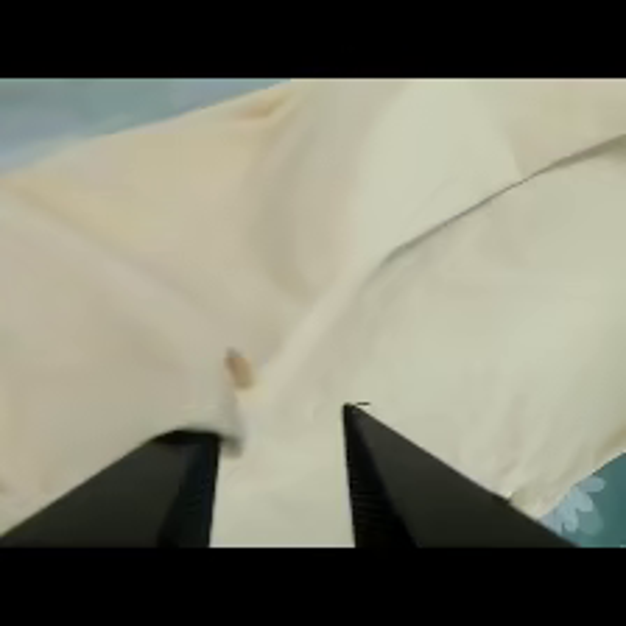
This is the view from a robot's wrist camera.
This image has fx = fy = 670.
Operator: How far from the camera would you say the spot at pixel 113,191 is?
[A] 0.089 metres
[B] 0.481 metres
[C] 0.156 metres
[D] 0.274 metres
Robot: D
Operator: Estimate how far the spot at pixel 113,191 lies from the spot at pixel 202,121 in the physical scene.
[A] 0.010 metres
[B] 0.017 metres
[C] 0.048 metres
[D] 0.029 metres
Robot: C
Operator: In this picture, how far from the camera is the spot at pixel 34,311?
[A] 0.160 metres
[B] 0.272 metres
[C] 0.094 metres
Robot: B
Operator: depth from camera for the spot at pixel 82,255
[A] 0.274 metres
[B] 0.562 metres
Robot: A
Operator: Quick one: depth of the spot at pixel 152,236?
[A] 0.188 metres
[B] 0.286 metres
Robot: B
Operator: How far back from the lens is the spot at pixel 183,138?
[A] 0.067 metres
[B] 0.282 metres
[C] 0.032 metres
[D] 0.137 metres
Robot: B
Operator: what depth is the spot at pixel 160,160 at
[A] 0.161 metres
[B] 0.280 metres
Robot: B
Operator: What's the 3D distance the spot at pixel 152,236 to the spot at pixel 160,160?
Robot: 0.032 metres
